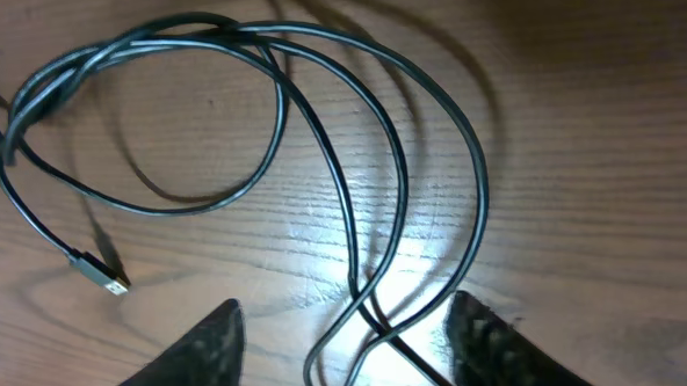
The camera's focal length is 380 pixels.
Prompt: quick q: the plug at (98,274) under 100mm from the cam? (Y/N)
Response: N

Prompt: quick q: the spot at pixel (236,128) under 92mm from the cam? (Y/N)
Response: N

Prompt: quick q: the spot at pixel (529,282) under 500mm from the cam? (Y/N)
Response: Y

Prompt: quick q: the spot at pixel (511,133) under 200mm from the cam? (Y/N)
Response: Y

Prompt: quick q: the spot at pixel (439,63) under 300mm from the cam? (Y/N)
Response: Y

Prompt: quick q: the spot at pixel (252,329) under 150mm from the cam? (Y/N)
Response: N

